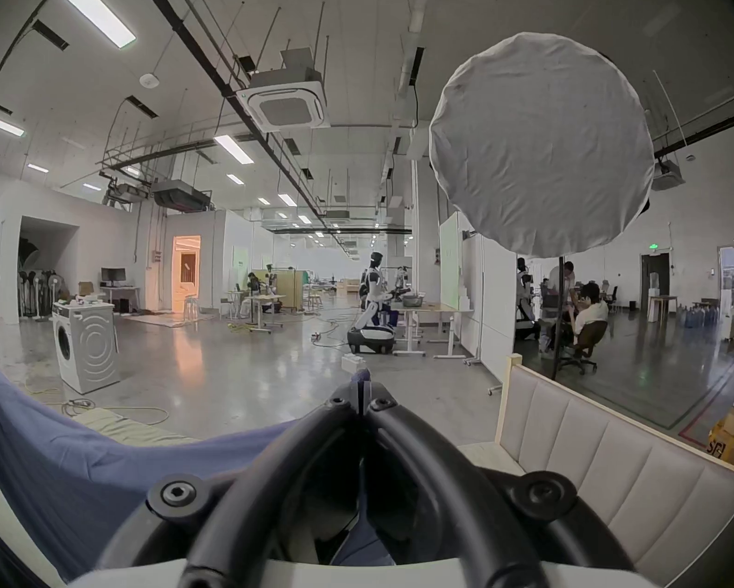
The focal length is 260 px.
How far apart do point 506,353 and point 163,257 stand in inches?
326.34

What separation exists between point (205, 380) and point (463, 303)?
11.248 feet

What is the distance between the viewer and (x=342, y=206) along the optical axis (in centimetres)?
770.6

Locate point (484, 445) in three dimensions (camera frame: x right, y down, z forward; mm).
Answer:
(483, 634, 915)

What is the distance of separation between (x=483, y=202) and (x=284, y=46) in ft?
16.173

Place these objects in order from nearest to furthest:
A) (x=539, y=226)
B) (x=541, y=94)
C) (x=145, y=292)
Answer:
(x=541, y=94)
(x=539, y=226)
(x=145, y=292)

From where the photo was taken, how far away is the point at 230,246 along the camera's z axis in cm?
646.8

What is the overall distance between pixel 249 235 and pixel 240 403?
5.995 meters

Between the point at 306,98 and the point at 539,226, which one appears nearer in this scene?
the point at 539,226

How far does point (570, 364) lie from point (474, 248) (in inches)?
90.67

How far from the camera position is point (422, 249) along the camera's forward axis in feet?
18.805

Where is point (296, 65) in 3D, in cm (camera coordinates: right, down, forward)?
(-129.7, -417.7, 349.4)

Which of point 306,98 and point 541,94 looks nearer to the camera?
point 541,94

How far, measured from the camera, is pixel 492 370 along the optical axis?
275.9cm

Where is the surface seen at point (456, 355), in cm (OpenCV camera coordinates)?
(129.8, 91.0, 363.4)

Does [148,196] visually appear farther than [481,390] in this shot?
Yes

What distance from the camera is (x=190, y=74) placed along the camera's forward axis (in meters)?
3.145

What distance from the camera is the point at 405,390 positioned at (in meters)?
2.625

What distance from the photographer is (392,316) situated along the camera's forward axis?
487.7cm

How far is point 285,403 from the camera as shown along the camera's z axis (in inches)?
89.26

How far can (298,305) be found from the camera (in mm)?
6864

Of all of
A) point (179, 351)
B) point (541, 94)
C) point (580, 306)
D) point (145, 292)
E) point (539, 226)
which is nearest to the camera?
point (541, 94)

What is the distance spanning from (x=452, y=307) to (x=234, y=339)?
3860 millimetres
